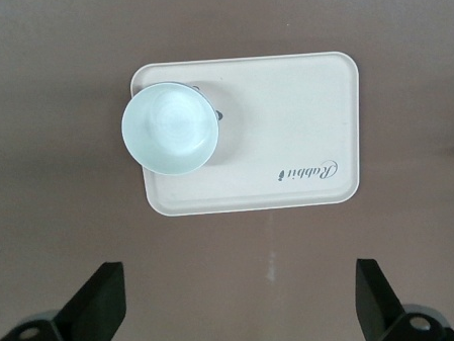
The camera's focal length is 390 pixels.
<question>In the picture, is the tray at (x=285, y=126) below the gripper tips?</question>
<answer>No.</answer>
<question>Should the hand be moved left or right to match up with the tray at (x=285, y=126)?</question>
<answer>Right.</answer>
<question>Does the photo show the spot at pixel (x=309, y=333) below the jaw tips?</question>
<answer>Yes.</answer>
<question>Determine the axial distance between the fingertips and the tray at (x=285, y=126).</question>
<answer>0.390 m.</answer>
